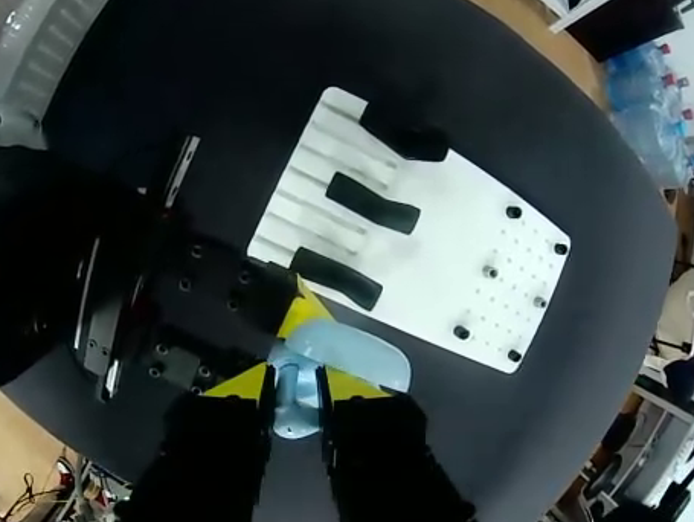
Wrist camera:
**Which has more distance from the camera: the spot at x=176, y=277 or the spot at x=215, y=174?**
The spot at x=215, y=174

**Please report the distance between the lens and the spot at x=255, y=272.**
11.8 centimetres

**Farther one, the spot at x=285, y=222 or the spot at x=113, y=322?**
The spot at x=285, y=222

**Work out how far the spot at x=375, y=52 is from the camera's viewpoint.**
24.2 centimetres

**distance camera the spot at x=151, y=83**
21.1 centimetres

